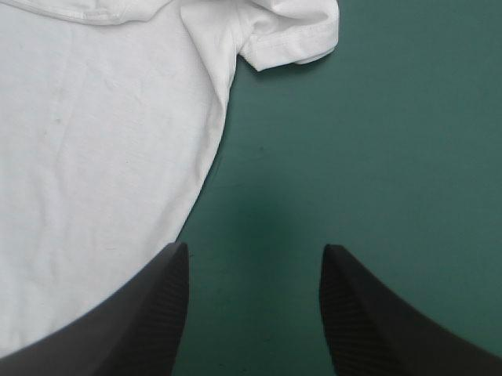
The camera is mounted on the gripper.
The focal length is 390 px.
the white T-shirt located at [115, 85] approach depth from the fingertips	22 cm
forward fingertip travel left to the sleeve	22 cm
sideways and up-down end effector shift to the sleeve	right by 2 cm, then up by 7 cm
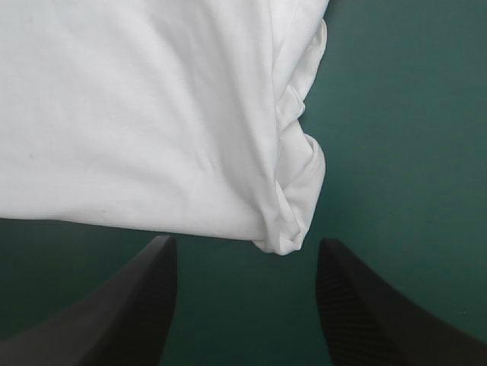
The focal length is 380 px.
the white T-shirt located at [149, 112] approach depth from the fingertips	18 cm
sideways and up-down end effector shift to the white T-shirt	left by 7 cm, then up by 1 cm
